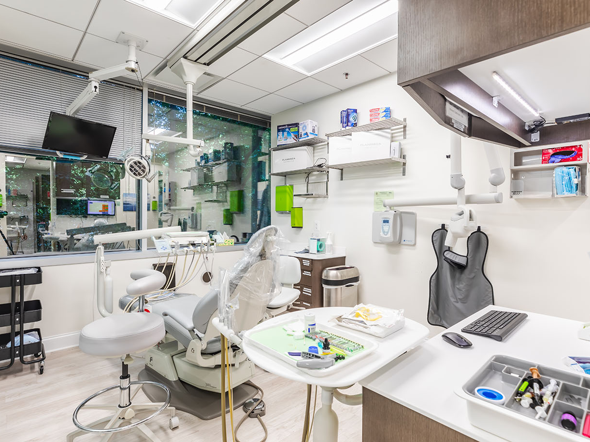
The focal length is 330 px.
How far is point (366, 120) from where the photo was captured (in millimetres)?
3594

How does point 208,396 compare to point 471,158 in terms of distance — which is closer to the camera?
point 208,396

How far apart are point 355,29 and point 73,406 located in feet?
11.2

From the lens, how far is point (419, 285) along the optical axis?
3.17 m

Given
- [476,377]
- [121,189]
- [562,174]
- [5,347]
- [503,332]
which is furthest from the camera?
[121,189]

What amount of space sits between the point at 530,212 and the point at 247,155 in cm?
349

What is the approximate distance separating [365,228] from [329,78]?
1.65m

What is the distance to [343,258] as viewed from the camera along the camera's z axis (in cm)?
381

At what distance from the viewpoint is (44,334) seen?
3.06m

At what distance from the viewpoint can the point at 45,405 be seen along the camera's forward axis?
7.27ft

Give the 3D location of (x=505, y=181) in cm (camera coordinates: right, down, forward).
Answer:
(169, -32, 262)

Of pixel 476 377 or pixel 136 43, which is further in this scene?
pixel 136 43

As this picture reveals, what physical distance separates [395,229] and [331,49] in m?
1.76

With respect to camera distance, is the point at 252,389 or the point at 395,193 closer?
the point at 252,389

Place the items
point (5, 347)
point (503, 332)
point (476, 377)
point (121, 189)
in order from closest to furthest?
point (476, 377) → point (503, 332) → point (5, 347) → point (121, 189)

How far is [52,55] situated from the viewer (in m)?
3.09

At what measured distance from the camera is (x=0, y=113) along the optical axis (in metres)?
3.00

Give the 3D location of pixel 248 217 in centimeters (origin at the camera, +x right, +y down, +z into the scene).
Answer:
(-67, -5, 476)

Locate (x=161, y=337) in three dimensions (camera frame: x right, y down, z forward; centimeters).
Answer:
(-73, 63, 181)

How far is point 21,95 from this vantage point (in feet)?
10.2

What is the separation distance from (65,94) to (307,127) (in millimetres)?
2533

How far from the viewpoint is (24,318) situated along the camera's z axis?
2.65 m

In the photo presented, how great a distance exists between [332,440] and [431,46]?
3.76ft
